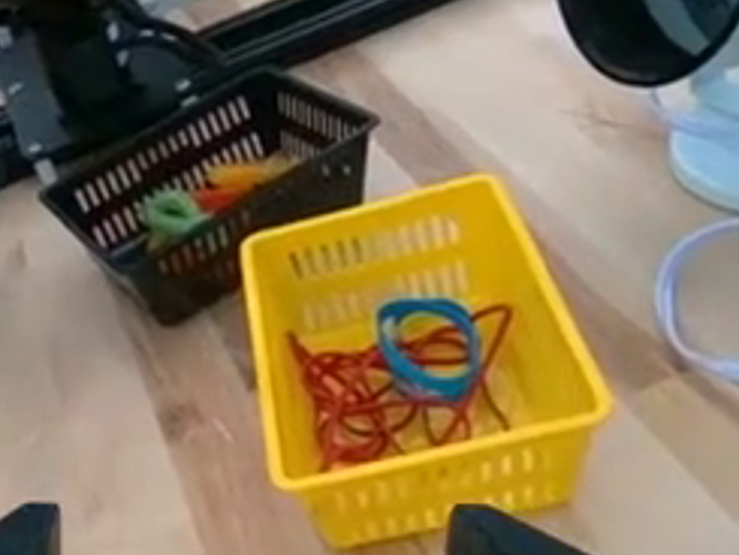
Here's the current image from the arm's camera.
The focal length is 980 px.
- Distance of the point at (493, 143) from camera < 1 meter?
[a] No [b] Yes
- b
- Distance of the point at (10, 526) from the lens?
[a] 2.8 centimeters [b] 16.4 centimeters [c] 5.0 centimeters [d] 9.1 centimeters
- d
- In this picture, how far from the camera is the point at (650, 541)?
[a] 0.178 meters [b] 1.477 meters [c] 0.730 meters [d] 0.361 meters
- d
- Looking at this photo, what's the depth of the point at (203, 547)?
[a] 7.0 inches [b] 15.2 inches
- b
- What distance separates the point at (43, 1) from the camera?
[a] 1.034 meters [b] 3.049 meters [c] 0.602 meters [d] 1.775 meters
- c
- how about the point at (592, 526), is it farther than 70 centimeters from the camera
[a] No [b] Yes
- a
